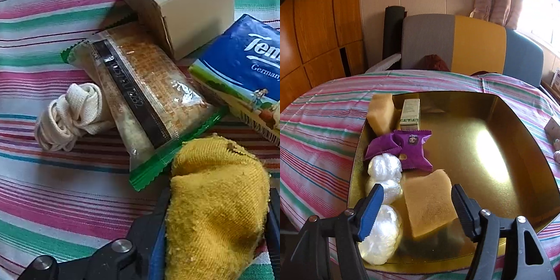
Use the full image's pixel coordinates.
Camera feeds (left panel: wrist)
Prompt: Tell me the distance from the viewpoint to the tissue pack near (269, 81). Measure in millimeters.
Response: 118

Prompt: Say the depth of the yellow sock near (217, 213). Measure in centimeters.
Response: 9.0

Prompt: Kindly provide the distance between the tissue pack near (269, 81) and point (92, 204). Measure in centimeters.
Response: 12.0

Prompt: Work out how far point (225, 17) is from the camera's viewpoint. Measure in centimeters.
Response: 15.2

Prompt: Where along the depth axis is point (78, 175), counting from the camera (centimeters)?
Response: 16.6

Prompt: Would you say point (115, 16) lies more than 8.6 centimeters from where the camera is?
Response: yes

